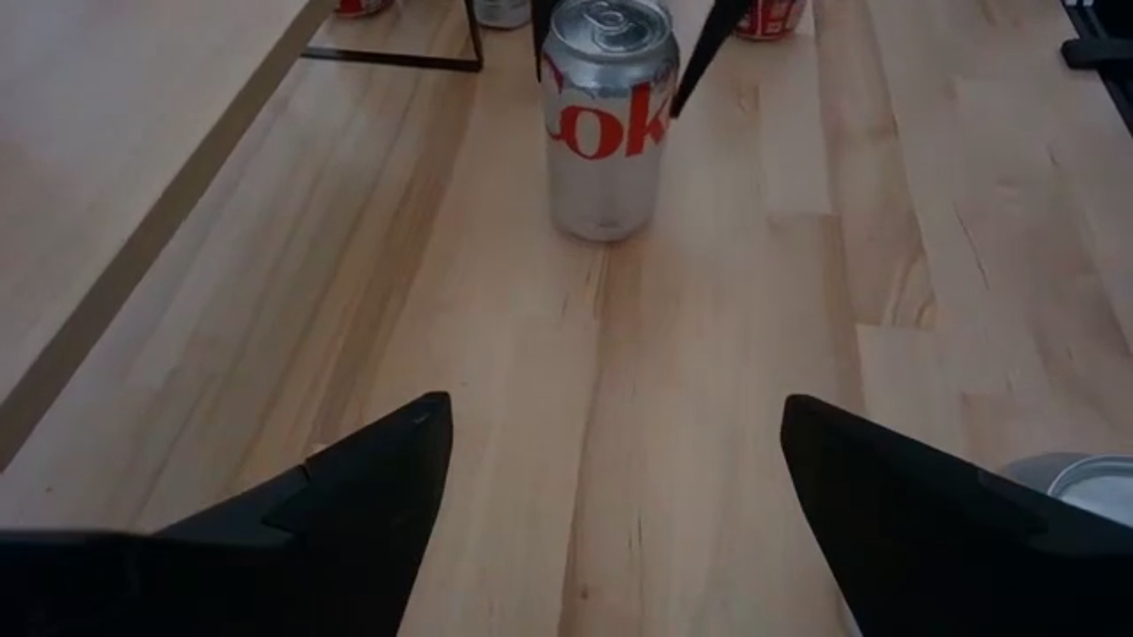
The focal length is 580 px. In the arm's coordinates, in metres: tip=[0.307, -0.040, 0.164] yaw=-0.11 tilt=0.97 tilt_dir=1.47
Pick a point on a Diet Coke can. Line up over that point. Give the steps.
Diet Coke can: at (611, 59)
Going straight down, the gripper lands at: (601, 595)
Error right in the image ≈ 0.006 m
Error up in the image ≈ 0.189 m
Image right, in the arm's axes = (cos(yaw), sin(yaw)) = (cos(-0.11), sin(-0.11)) = (0.994, -0.110)
Image up, in the arm's axes = (-sin(yaw), cos(yaw)) = (0.110, 0.994)
Move = error right × image right + error up × image up = 0.006 × (0.994, -0.110) + 0.189 × (0.110, 0.994) = (0.027, 0.187) m
New position = tip + move = (0.307, -0.040) + (0.027, 0.187) = (0.334, 0.147) m
Distance to move = √(0.027² + 0.187²) = 0.189 m
Lined up to begin with (within 0.02 m)? 0.189 ≥ 0.02, so no
